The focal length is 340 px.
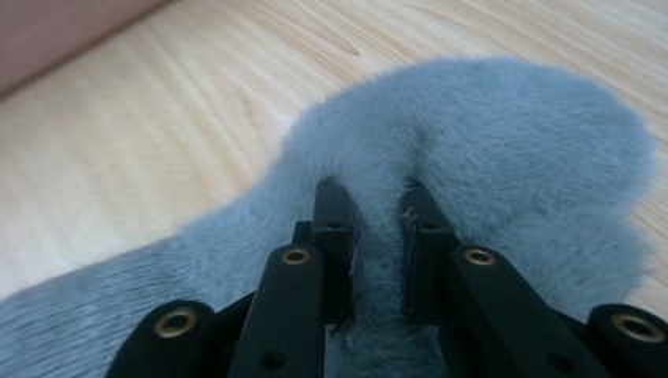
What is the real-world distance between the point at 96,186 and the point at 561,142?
0.19 metres

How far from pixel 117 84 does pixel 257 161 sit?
9.1cm

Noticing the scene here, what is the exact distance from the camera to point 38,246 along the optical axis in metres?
0.14

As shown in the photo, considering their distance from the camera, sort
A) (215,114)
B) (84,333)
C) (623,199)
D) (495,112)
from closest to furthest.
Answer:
(84,333)
(623,199)
(495,112)
(215,114)

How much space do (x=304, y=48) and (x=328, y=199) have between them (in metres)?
0.12

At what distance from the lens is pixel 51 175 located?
151mm

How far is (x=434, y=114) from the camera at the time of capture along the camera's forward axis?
134 mm

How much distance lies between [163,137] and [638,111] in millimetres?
216

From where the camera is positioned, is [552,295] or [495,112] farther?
[495,112]

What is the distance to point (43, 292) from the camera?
0.320ft

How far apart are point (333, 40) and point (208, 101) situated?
0.238 ft

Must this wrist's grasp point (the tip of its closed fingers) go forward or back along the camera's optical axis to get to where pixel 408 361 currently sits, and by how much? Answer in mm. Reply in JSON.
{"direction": "back", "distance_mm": 28}

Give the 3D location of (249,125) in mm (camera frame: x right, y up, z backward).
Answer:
(-39, 29, -159)

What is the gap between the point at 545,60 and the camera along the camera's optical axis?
0.17 metres

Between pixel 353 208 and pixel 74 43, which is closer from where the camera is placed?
pixel 353 208

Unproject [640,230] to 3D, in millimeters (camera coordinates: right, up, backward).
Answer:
(108, -15, -119)

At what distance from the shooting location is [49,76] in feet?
0.59

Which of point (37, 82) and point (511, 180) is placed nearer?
point (511, 180)

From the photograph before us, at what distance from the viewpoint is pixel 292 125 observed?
0.16m

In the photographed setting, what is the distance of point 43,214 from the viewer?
14.2 centimetres

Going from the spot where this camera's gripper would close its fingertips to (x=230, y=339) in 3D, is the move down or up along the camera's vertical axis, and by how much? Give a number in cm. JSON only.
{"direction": "down", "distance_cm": 2.2}

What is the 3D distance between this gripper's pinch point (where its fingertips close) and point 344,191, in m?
0.02

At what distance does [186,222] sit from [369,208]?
0.254ft

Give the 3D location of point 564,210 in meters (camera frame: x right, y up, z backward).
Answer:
(0.074, -0.007, -0.109)

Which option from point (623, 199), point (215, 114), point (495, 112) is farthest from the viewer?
point (215, 114)

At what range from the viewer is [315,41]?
0.596 ft

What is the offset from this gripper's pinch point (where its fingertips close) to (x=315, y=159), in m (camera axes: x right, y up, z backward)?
(-0.015, 0.017, -0.011)
